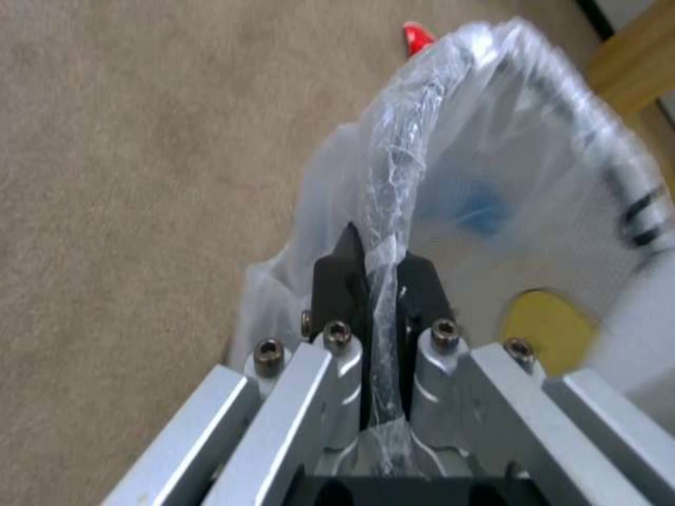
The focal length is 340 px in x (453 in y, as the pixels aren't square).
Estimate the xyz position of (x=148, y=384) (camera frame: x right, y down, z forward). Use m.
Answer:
(-0.196, 0.101, 0.348)

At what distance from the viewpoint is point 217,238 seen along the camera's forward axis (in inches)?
16.51

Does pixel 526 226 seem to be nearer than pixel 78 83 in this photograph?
Yes

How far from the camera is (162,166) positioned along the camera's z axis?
16.07 inches

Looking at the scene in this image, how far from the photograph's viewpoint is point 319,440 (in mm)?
82

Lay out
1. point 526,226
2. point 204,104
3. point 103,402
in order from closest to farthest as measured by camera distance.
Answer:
point 526,226
point 103,402
point 204,104

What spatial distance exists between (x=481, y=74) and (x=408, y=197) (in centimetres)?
6.4

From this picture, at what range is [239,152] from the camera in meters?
0.462

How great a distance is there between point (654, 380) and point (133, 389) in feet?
1.367

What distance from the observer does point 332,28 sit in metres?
0.611

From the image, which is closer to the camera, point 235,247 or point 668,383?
point 668,383

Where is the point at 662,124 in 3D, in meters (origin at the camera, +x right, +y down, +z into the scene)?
(1.165, -0.348, 1.199)

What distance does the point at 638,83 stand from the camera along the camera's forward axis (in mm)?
1046

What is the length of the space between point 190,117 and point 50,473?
32.3cm

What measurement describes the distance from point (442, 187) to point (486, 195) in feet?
0.097

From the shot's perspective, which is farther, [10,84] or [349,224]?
[10,84]

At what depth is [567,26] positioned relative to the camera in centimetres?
122.7

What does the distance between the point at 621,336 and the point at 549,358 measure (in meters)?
0.042

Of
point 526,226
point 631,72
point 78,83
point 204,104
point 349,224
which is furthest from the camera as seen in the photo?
point 631,72

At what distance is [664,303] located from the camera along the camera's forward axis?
181 millimetres

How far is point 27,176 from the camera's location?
1.116 ft

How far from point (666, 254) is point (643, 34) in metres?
1.380

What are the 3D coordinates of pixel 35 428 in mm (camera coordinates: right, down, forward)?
(-271, 117, 299)
